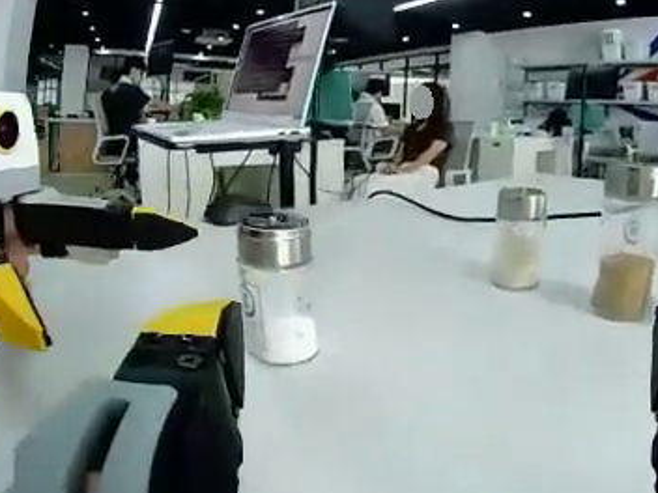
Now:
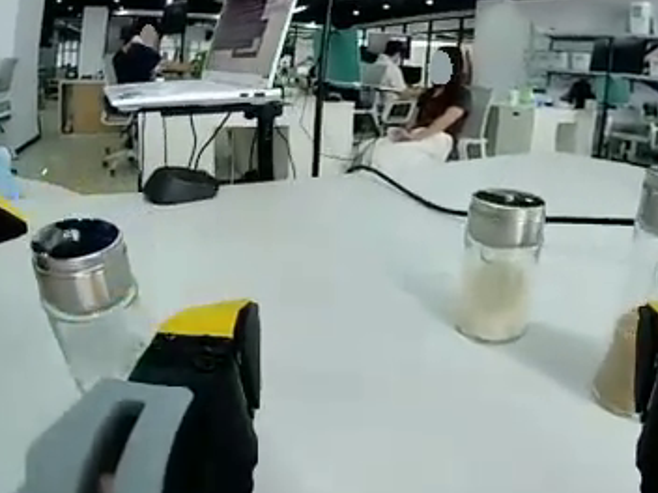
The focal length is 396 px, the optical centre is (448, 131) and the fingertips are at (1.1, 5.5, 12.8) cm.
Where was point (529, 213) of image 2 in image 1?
[538, 199]
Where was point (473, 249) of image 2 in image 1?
[501, 225]
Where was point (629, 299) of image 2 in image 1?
[609, 249]
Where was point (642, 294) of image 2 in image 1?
[617, 247]
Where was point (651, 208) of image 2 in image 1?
[612, 182]
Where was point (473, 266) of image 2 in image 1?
[501, 238]
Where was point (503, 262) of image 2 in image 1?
[523, 236]
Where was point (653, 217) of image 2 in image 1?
[614, 188]
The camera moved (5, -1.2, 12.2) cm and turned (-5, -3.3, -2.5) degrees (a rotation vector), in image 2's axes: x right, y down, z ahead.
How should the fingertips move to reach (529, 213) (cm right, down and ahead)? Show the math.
Match in image 1: (538, 199)
Lens distortion: small
With the camera's turn undone = (538, 199) rotated by (5, 3.3, 2.5) degrees = (559, 169)
Disparity in y = 169 - 213 = -44 px
Pixels from centre = 169 - 131 = 38 px
Depth = (focal length * move down - pixels from centre * move ahead) / disparity = (396 * (-1.2) - 38 * 12.2) / (-44) = (-475.2 - 463.6) / (-44) = -938.8 / (-44) = 21.3 cm
Right of the camera: about 4.5 cm
Down from the camera: about 4.6 cm
Offset = (right, down, depth) - fingertips = (4.5, 4.6, 21.3) - (1.1, 5.5, 12.8) = (3.4, -0.9, 8.5) cm
If I closed now, would that point be between the fingertips? no
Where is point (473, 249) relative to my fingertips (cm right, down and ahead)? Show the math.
Match in image 1: (501, 225)
Lens distortion: small
With the camera's turn undone = (501, 225) rotated by (5, 3.3, 2.5) degrees = (520, 193)
Disparity in y = 193 - 249 = -56 px
Pixels from centre = 193 - 131 = 62 px
Depth = (focal length * move down - pixels from centre * move ahead) / disparity = (396 * (-1.2) - 62 * 12.2) / (-56) = (-475.2 - 756.4) / (-56) = -1231.6 / (-56) = 22.0 cm
Right of the camera: about 1.4 cm
Down from the camera: about 6.8 cm
Offset = (right, down, depth) - fingertips = (1.4, 6.8, 22.0) - (1.1, 5.5, 12.8) = (0.3, 1.3, 9.2) cm
If I closed now, would that point be between the fingertips? no
